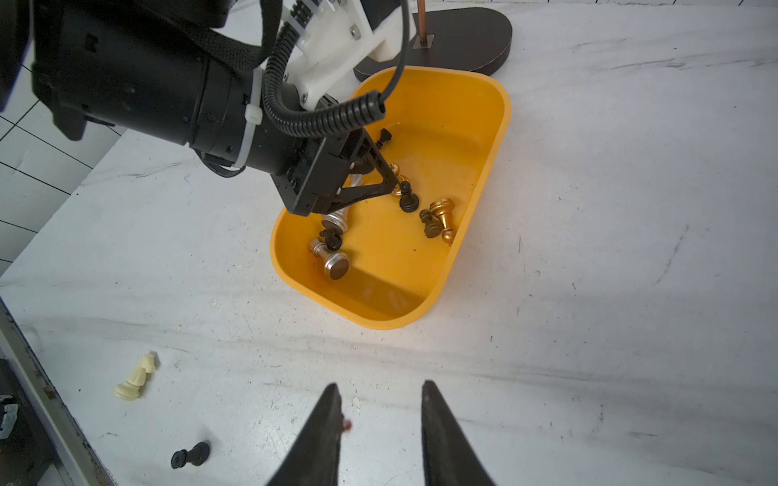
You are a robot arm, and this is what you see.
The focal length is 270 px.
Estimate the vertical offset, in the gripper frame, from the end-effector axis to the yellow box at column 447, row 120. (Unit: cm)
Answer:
It's 6.5 cm up.
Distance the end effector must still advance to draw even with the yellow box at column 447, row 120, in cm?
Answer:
Close to 27.5 cm.
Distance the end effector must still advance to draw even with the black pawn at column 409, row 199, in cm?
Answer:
Close to 21.7 cm.
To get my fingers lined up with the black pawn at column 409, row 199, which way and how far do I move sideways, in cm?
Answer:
About 3.0 cm to the right, I think.
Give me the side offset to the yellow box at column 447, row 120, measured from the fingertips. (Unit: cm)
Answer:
7.6 cm to the right, roughly.
